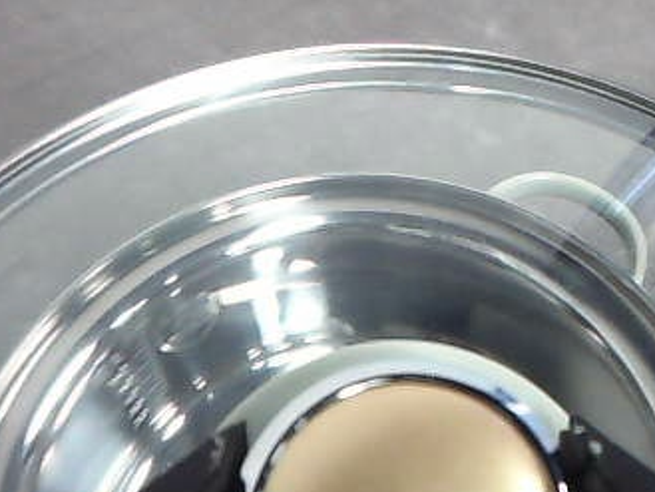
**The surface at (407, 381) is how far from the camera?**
4.4 in

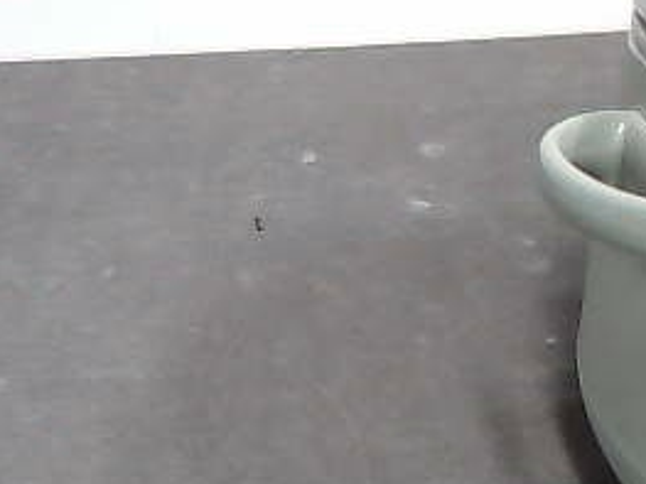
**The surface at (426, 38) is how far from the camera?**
31.1 in

